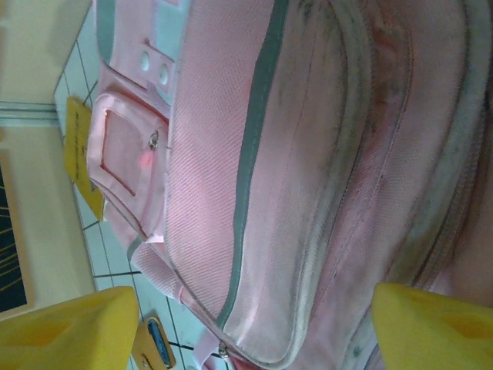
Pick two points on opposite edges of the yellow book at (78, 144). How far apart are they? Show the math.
Physical span ≈ 19.4 cm
Edges: (72, 96), (87, 204)
Span in pixels = √((87 - 72)² + (204 - 96)²) = 109 px
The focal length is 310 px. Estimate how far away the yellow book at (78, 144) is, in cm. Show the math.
Distance = focal length · physical span / span in pixels = 310 · 19.4 / 109 = 55.2 cm
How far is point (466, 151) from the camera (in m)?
0.093
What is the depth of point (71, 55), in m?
0.534
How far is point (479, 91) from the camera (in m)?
0.087
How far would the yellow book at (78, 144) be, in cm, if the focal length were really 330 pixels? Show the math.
Distance = focal length · physical span / span in pixels = 330 · 19.4 / 109 = 58.7 cm
